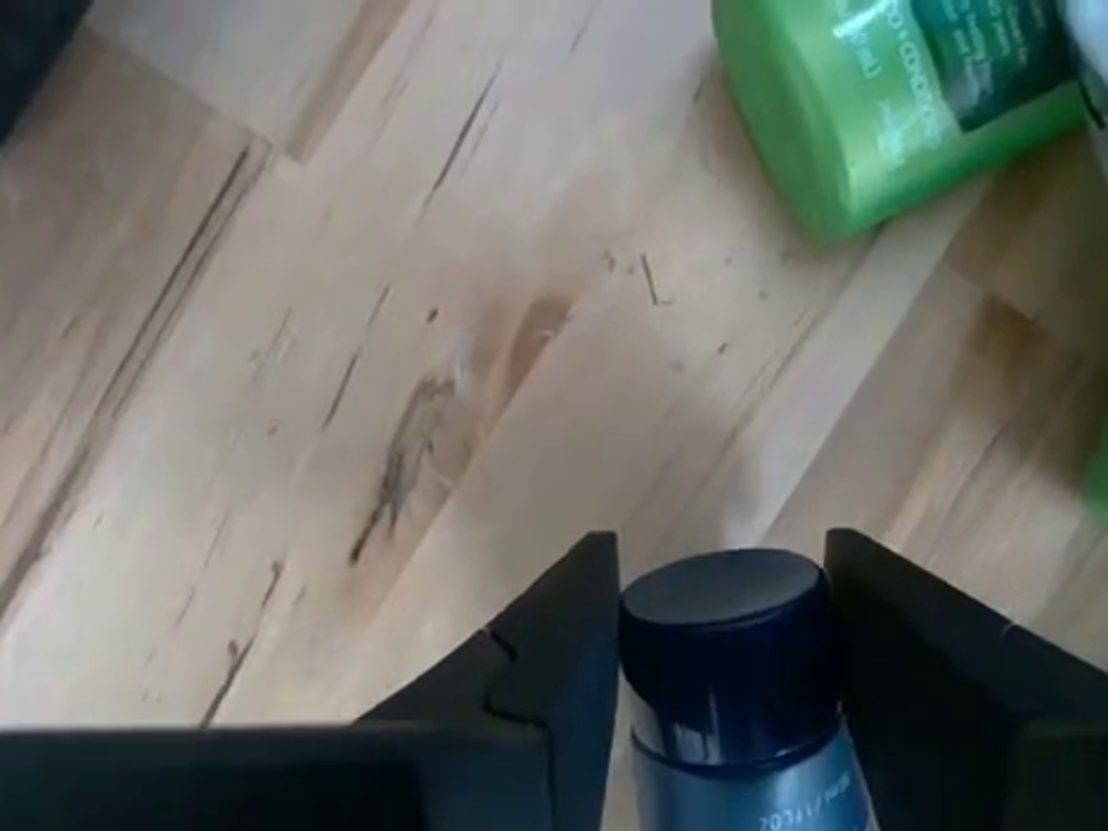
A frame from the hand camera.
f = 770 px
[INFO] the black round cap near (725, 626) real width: 25 millimeters
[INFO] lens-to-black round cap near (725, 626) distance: 86 millimeters
